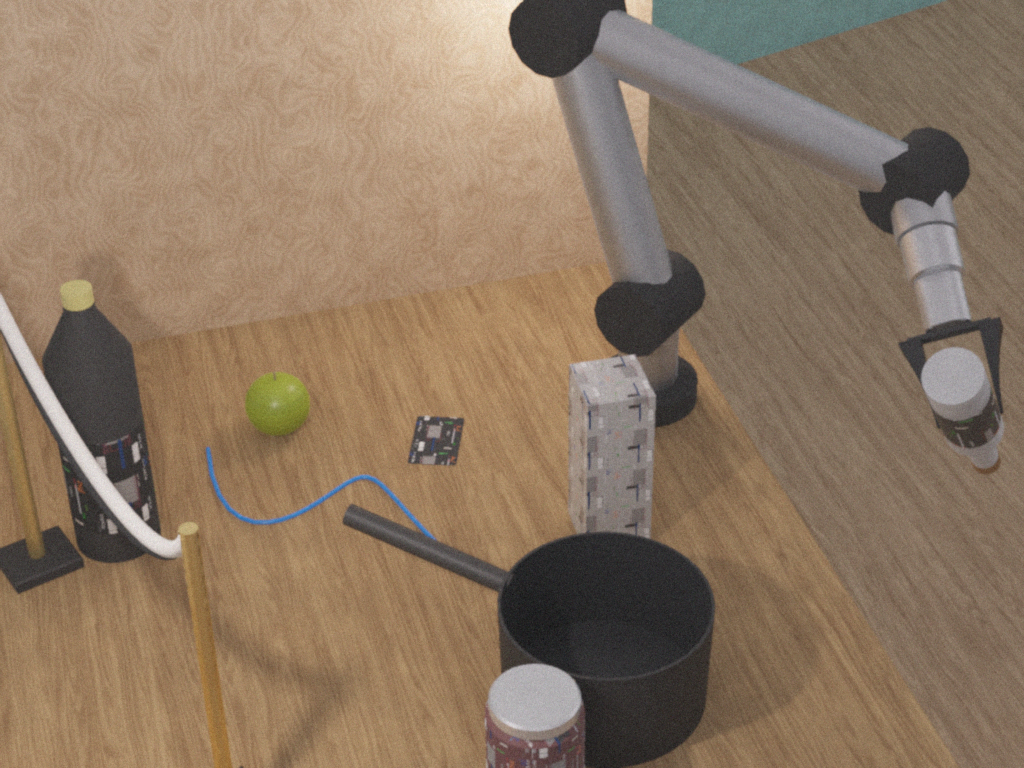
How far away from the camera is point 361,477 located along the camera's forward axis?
2.112m

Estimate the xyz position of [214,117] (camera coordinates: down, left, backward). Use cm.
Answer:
(-30.0, 33.5, -219.2)

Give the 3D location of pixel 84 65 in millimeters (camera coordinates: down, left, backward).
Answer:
(-346, 464, -2112)

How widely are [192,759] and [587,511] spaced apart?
1.533 ft

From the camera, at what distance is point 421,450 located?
2153 millimetres

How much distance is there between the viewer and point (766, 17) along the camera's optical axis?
15.811ft

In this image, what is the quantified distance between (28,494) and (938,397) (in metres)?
0.902

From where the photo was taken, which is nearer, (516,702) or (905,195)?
(516,702)

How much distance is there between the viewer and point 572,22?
195.5cm

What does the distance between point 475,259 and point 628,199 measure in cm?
38.2

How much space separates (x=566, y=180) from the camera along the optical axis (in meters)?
2.373

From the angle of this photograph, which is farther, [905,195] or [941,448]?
[941,448]

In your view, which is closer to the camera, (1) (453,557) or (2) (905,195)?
(1) (453,557)

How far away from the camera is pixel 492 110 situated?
228.7cm

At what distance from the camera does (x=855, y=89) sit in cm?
473.2

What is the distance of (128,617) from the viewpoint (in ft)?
6.377

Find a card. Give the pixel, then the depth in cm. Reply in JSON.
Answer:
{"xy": [436, 440], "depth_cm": 216.7}

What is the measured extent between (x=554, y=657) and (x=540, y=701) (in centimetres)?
23.4

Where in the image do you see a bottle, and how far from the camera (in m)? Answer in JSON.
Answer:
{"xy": [965, 406], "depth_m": 1.867}
